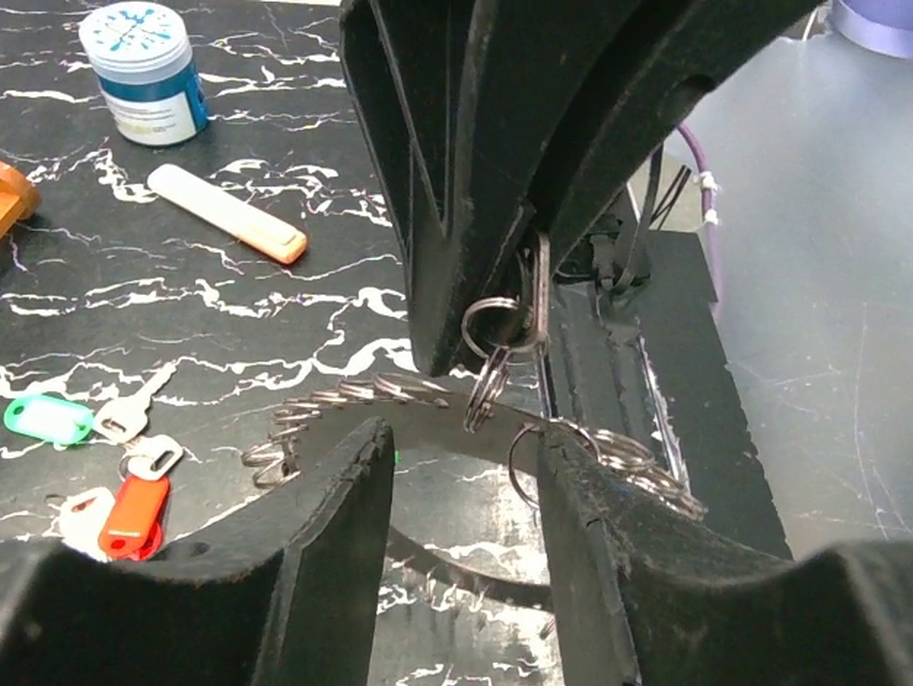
Tell me if the blue-white jar is on the right or left side of the gripper as shown in the photo.
=> Left
Compared to the green-tagged key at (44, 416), is the blue-white jar down or up on screen?
=> Up
To place the green-tagged key at the horizontal centre of the image, should we move it left or right?
=> Right
